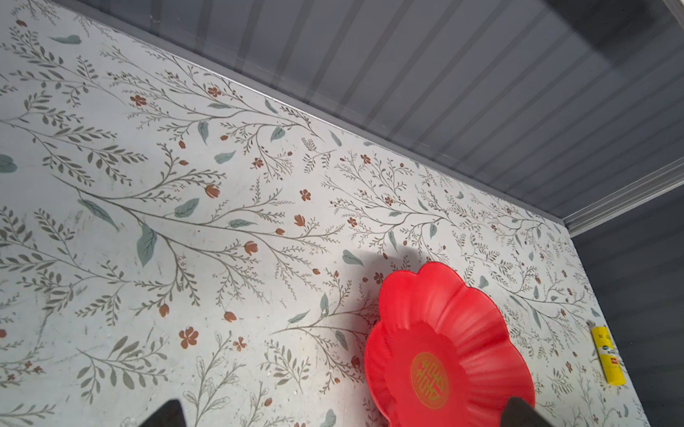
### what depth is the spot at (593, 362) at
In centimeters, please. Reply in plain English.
That's 58.7 centimetres.

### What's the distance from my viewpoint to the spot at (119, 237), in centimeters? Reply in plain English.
Its depth is about 29.3 centimetres.

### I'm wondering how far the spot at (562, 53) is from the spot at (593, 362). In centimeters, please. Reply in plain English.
Close to 50.8 centimetres.

